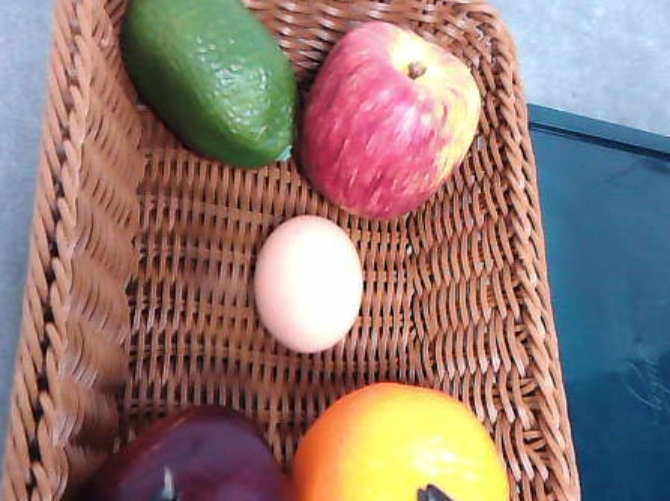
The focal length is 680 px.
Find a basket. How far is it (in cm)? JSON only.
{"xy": [140, 326], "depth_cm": 27.3}
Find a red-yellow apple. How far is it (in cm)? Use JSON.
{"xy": [391, 120], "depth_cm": 26.2}
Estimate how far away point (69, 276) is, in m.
0.215
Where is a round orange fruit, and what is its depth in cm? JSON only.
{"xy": [394, 438], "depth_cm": 23.2}
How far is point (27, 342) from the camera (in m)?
0.205
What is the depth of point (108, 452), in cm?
24.8
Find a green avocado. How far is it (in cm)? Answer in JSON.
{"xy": [214, 74], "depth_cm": 26.1}
